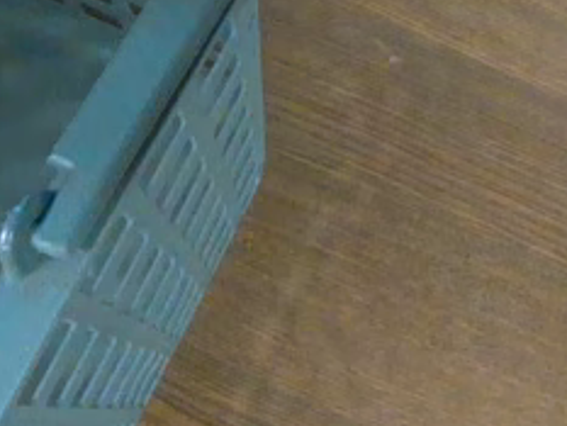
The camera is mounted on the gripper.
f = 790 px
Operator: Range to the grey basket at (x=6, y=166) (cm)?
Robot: About 50.4 cm.
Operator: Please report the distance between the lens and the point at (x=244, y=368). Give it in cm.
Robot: About 46.1 cm.
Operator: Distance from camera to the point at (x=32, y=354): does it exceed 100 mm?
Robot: Yes.
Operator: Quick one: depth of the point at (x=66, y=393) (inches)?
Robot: About 11.7 in.
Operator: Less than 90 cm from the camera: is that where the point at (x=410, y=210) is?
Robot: Yes.
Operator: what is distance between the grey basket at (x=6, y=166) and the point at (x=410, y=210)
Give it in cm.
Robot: About 23.3 cm.
